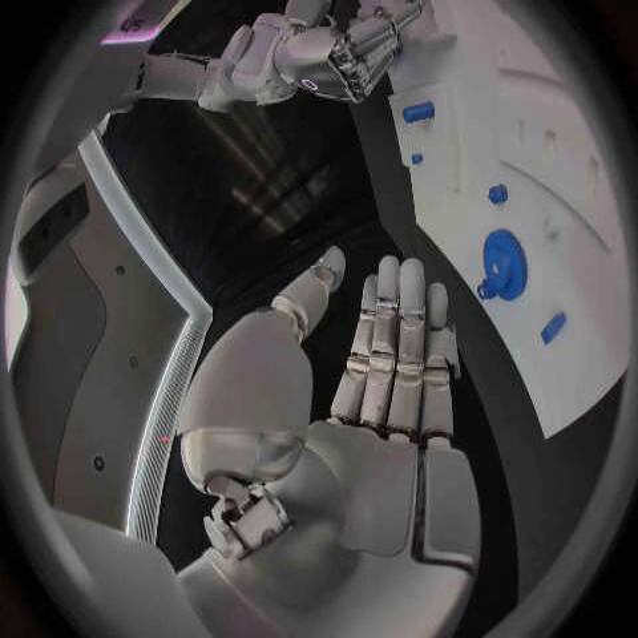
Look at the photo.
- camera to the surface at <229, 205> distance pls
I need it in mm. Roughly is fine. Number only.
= 978
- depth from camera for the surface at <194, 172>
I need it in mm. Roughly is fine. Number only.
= 788
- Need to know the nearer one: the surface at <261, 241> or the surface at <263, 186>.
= surface at <263, 186>
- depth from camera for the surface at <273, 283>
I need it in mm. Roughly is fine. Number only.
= 1309
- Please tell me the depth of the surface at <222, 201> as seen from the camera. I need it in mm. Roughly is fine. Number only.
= 954
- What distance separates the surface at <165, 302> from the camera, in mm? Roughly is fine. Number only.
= 1173
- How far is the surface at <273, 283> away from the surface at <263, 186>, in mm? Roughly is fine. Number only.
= 568
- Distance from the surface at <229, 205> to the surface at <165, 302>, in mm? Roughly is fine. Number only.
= 887
